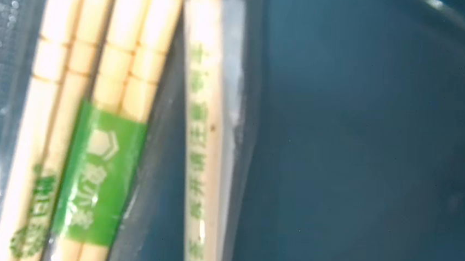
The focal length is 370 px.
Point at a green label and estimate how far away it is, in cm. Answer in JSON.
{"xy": [108, 138], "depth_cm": 7.0}
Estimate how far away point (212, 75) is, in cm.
6.6
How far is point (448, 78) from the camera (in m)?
0.066
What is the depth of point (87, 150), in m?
0.070
